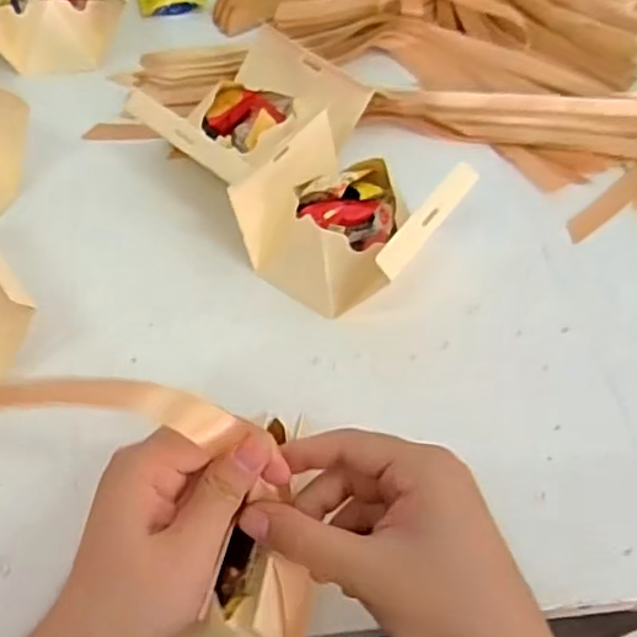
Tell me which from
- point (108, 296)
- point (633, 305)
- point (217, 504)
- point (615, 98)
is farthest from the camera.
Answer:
point (615, 98)

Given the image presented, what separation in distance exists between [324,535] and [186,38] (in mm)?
570

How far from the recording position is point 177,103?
0.675 metres

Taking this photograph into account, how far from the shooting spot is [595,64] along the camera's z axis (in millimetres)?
771

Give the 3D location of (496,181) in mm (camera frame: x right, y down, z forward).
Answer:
(144, -113, 649)

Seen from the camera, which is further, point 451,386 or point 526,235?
point 526,235

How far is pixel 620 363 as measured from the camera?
552 millimetres

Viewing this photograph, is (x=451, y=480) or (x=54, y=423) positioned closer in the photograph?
(x=451, y=480)

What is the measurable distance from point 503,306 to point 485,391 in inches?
3.18

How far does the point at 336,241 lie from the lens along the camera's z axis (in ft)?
1.705

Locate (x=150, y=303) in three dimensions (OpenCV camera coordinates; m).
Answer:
(-0.128, -0.011, 0.526)

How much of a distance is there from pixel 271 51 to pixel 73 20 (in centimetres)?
19.2

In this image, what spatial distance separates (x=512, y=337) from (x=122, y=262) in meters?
0.296

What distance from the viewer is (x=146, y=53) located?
0.710 m

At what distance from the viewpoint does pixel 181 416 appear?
0.312 meters

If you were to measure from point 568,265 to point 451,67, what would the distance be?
0.782 ft

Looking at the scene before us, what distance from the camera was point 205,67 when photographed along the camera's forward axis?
709mm

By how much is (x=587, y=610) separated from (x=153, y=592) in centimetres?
28.3

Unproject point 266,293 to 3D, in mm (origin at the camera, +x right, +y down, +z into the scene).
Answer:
(-42, -18, 544)

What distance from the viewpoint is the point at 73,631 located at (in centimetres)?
29.2

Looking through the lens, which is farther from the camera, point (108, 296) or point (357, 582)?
point (108, 296)

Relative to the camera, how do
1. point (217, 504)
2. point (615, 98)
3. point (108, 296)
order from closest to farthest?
point (217, 504) → point (108, 296) → point (615, 98)

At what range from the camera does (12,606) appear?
1.215 ft
